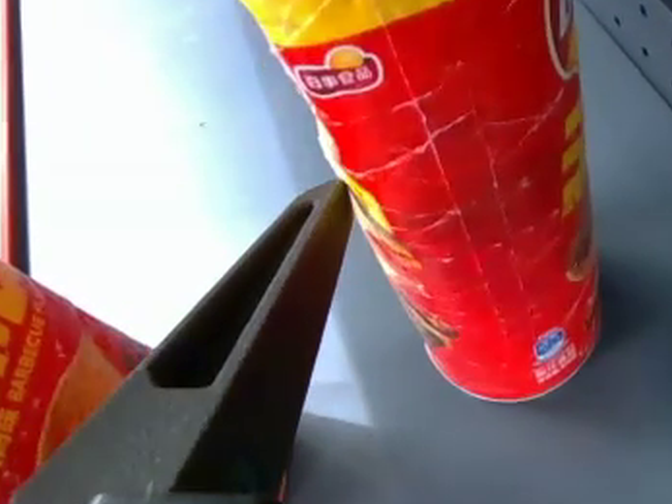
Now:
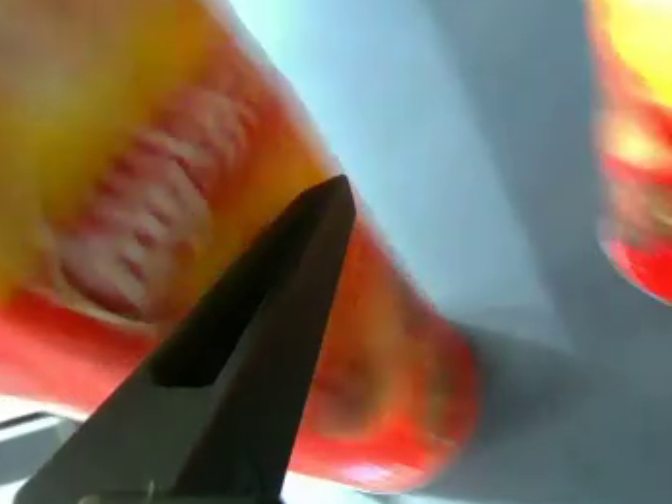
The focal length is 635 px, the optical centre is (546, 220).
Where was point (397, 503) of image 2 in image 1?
out of view
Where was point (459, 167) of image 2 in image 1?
hidden
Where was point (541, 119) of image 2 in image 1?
hidden
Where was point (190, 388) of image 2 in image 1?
on the gripper
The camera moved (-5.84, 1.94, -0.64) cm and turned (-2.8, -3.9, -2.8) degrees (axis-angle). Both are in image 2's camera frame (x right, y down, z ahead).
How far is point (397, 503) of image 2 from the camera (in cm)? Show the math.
Match in image 1: out of view, so can't triangulate
Depth ≈ 21.8 cm
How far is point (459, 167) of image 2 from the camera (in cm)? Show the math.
Match in image 1: hidden, so can't triangulate
Depth ≈ 28.9 cm
